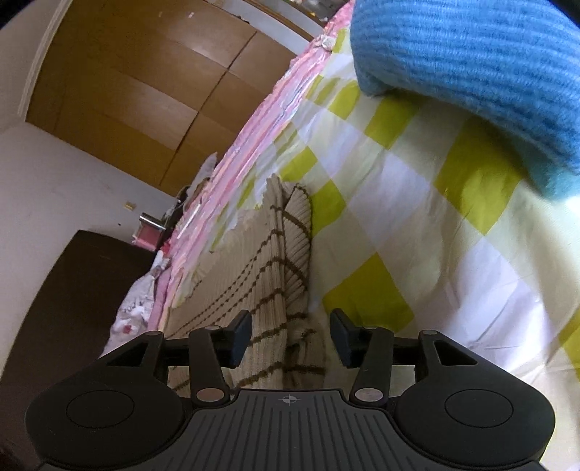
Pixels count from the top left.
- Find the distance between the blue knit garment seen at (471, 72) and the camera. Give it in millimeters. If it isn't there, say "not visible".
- Approximately 54 mm
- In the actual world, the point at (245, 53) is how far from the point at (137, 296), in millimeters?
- Approximately 1910 mm
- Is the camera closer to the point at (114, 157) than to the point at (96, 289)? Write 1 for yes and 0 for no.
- 0
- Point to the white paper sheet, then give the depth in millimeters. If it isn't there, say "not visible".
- not visible
